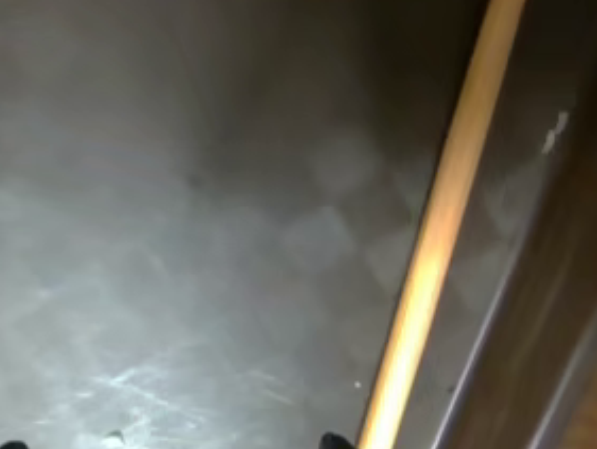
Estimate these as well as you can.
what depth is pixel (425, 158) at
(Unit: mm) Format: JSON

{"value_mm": 141}

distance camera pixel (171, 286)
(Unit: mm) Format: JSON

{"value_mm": 144}

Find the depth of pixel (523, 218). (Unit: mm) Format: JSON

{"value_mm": 145}

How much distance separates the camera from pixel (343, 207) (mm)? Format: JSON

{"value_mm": 142}

